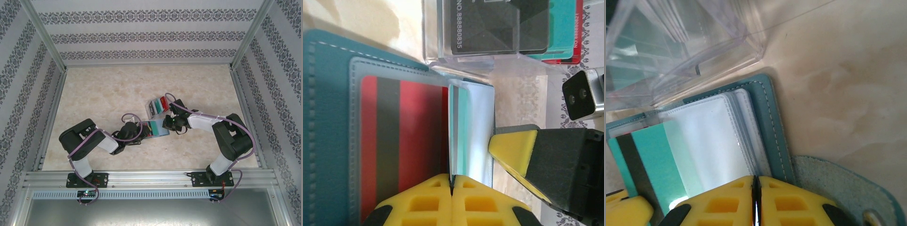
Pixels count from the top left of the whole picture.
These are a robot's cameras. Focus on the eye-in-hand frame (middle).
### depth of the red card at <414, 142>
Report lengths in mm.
97 mm

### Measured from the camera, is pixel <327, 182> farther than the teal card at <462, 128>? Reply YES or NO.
NO

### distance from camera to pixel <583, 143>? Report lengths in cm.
13.7 cm

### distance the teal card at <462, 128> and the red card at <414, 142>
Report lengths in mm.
35 mm

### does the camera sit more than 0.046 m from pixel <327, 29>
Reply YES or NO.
YES

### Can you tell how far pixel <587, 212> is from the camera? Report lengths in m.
0.131 m

